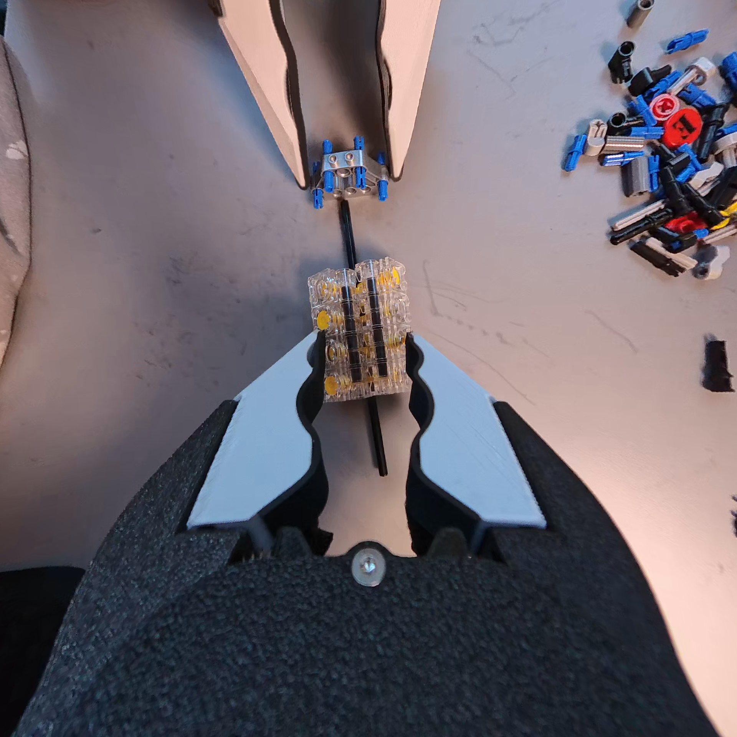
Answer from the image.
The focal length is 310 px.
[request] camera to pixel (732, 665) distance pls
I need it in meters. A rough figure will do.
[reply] Looks like 0.14 meters.
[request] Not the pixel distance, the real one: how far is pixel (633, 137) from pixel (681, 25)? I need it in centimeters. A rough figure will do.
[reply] Estimated: 6 centimeters.
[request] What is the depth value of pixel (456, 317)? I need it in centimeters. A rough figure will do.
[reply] I'd say 17 centimeters.
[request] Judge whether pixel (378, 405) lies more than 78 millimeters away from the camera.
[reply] yes
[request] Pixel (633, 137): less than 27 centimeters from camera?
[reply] yes
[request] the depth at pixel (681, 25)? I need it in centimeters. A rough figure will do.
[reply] Somewhere near 15 centimeters.
